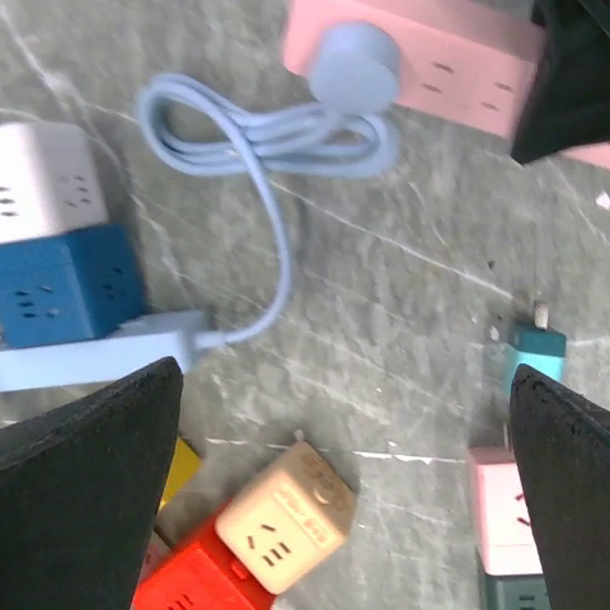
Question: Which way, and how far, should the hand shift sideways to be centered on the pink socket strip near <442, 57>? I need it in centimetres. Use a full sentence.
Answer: The horizontal offset in the image from the tool tip to the pink socket strip near <442, 57> is 3.5cm right.

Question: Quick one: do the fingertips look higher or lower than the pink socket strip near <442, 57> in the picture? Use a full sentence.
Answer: In the picture, the fingertips appear lower than the pink socket strip near <442, 57>.

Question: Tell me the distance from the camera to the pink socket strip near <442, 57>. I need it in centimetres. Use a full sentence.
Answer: The camera sees the pink socket strip near <442, 57> at a depth of 22.1cm.

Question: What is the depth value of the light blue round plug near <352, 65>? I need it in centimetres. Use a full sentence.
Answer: The light blue round plug near <352, 65> is at a depth of 21.2cm.

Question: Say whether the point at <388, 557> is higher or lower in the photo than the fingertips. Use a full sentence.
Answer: The point at <388, 557> is lower in the photo.

